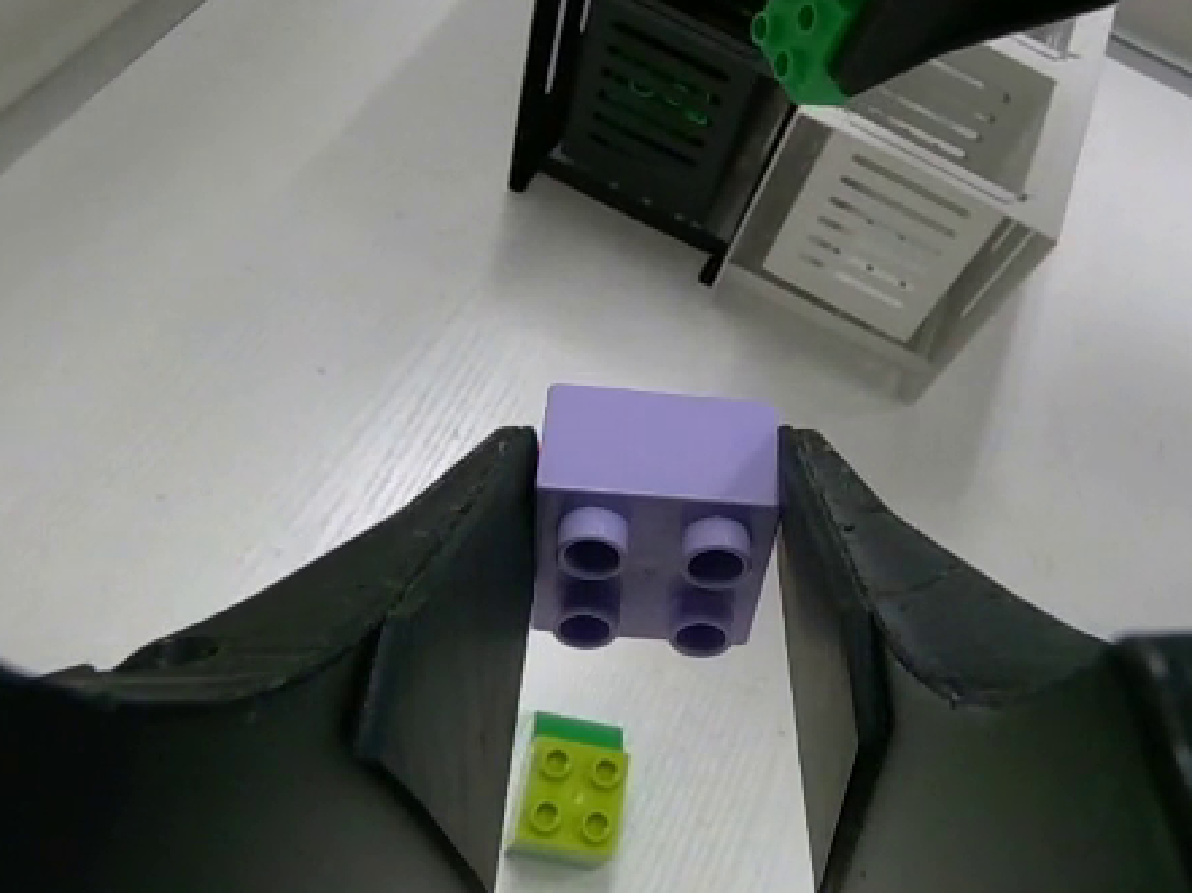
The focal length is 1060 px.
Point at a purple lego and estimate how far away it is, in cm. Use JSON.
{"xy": [653, 481], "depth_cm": 13.0}
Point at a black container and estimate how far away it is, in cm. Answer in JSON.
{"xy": [653, 106], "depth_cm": 44.1}
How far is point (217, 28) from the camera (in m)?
0.510
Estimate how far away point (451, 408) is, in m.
0.434
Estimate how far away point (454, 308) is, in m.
0.459
